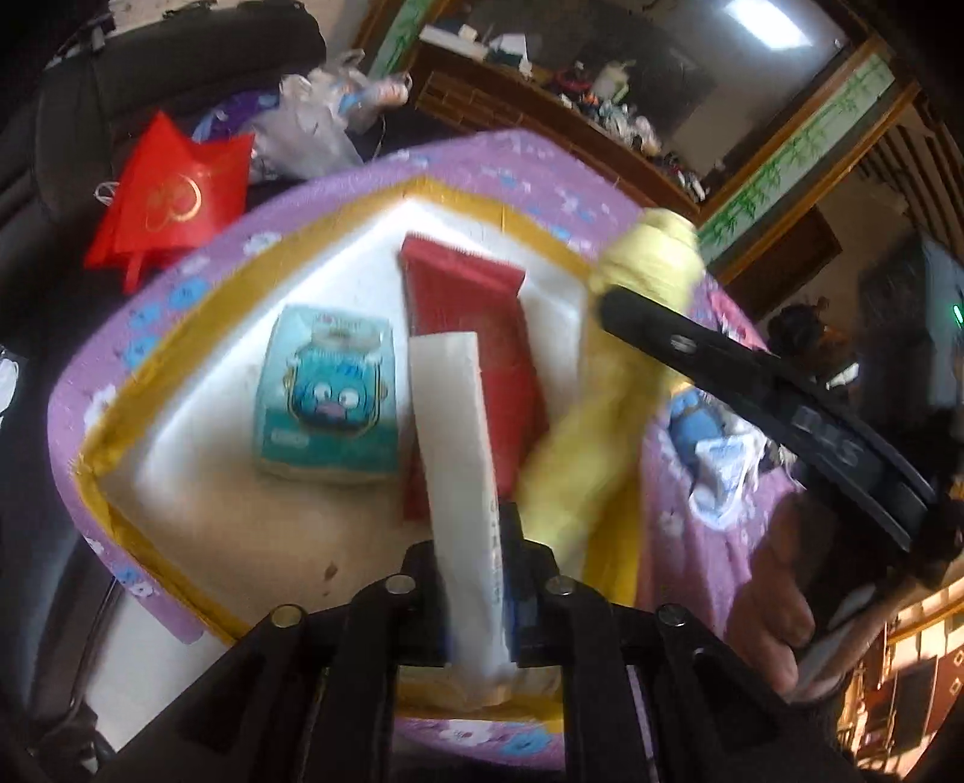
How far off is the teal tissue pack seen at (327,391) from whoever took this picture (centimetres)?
14.0 cm

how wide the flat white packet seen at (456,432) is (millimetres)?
16 mm

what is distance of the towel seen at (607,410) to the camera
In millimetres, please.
140 mm

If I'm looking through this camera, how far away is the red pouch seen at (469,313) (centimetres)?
20.0 cm

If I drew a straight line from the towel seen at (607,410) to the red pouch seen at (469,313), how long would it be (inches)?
3.9 in

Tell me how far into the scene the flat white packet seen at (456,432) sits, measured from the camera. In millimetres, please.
84 mm

